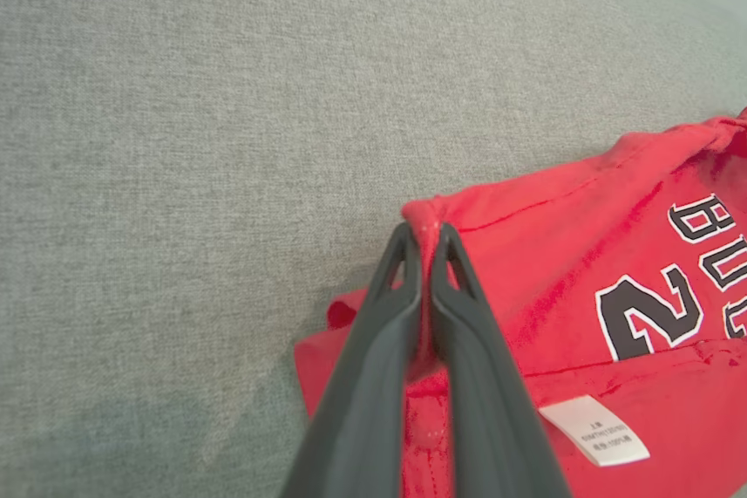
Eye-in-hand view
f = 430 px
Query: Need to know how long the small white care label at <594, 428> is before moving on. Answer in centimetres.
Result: 3.4 centimeters
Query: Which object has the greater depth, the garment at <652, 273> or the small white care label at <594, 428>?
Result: the garment
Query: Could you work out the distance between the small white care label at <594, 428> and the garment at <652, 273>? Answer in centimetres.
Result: 11.2 centimeters
